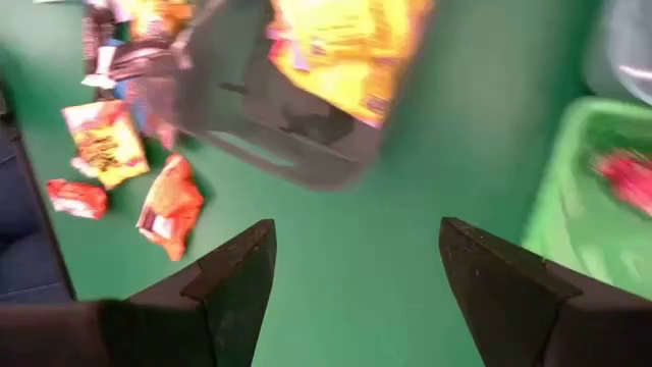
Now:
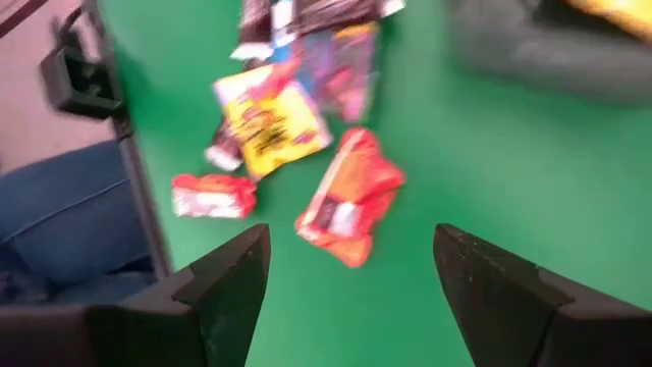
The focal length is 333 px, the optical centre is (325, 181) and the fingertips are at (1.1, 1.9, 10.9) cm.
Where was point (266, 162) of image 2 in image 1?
[111, 176]
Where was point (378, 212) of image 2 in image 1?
[189, 224]
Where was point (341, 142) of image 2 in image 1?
[162, 166]
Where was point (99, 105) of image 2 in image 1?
out of view
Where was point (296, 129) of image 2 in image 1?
[126, 155]
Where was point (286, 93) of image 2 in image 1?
[118, 124]
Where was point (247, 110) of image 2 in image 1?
[85, 138]
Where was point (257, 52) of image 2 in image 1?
[101, 82]
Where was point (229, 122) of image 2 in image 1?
[79, 143]
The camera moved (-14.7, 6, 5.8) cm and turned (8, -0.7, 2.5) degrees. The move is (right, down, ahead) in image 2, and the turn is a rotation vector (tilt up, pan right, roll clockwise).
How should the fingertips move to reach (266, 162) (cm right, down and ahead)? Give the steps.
Match in image 1: (111, 176)
Lens distortion: small
Corrected for the turn = (111, 176) rotated by (-8, 0.7, -2.5) degrees = (116, 232)
Parallax in x = 116 - 266 = -150 px
Pixels from centre = 116 - 325 = -209 px
Depth = (focal length × move right - pixels from centre × move ahead) / parallax = (333 × (-14.7) - (-209) × 5.8) / (-150) = (-4895.1 - (-1212.2)) / (-150) = -3682.9 / (-150) = 24.6 cm
Right of the camera = (x - centre x) × depth / focal length = (266 - 325) × 24.6 / 333 = -4.4 cm
Down from the camera = (y - centre y) × depth / focal length = (162 - 181) × 24.6 / 333 = -1.4 cm
From the fingertips = (right, down, depth) - fingertips = (-4.4, -1.4, 24.6) - (1.1, 1.9, 10.9) = (-5.5, -3.3, 13.7) cm
Between the fingers? no
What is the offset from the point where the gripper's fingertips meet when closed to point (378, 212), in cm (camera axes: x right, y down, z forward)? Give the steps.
Match in image 1: (189, 224)
Lens distortion: small
Corrected for the turn = (189, 224) rotated by (-8, 0.7, -2.5) degrees = (193, 278)
Parallax in x = 193 - 378 = -185 px
Pixels from centre = 193 - 325 = -132 px
Depth = (focal length × move right - pixels from centre × move ahead) / parallax = (333 × (-14.7) - (-132) × 5.8) / (-185) = (-4895.1 - (-765.6)) / (-185) = -4129.5 / (-185) = 22.3 cm
Right of the camera = (x - centre x) × depth / focal length = (378 - 325) × 22.3 / 333 = 3.5 cm
Down from the camera = (y - centre y) × depth / focal length = (212 - 181) × 22.3 / 333 = 2.1 cm
From the fingertips = (right, down, depth) - fingertips = (3.5, 2.1, 22.3) - (1.1, 1.9, 10.9) = (2.4, 0.2, 11.4) cm
Between the fingers? no
